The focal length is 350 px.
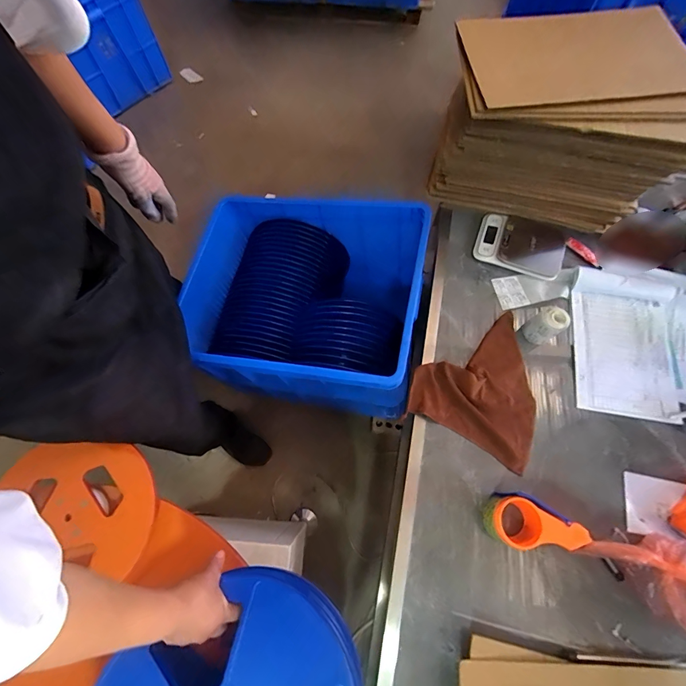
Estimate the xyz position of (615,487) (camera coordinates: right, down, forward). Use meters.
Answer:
(0.519, 0.276, 0.663)

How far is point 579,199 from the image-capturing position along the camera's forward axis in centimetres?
76.7

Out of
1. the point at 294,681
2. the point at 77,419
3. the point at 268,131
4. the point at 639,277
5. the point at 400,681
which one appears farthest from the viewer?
the point at 268,131

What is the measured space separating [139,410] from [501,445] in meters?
0.67

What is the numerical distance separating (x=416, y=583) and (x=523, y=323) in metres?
0.55

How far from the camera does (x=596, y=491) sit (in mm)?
668

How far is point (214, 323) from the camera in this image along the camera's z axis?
3.282 ft

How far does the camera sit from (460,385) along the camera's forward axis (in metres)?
0.71

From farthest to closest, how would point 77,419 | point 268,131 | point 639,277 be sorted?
point 268,131 > point 639,277 > point 77,419

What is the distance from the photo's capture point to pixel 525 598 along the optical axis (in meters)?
0.60

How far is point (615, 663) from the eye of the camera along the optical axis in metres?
0.56

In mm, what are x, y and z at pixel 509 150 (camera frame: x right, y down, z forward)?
(343, -398, 720)

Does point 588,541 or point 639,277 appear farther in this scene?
point 639,277

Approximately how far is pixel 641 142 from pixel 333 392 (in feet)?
2.62

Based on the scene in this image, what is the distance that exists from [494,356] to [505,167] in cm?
41.3

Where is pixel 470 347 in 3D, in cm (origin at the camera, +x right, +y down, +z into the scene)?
(27.5, 1.0, 75.0)

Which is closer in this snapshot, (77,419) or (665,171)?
(77,419)

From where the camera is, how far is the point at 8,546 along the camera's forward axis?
0.25 meters

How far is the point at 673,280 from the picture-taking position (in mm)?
778

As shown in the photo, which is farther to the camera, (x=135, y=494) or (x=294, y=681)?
(x=135, y=494)

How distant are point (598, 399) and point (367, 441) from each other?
0.61 metres

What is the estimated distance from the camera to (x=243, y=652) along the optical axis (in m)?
0.43

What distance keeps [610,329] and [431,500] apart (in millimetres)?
558
